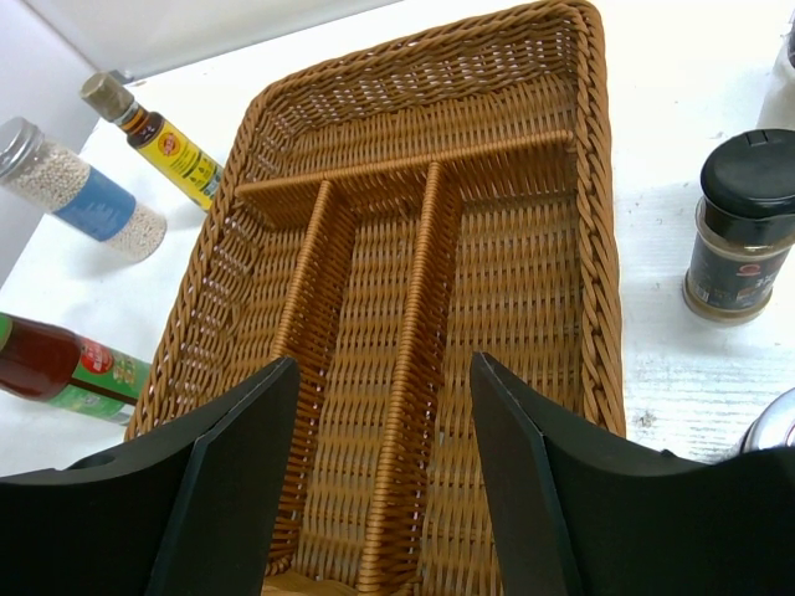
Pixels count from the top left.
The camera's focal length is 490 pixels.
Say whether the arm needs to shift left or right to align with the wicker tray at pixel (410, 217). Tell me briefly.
Right, that's it.
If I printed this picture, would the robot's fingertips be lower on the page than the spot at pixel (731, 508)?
No.
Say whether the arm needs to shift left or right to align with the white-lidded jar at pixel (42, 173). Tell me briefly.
Left, that's it.
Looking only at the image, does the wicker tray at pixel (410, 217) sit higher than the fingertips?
Yes.
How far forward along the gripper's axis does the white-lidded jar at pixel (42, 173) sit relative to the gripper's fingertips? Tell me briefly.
Roughly 26.7 centimeters ahead of the tips.
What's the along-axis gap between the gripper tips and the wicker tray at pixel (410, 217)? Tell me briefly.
20.4 centimeters from the fingertips.
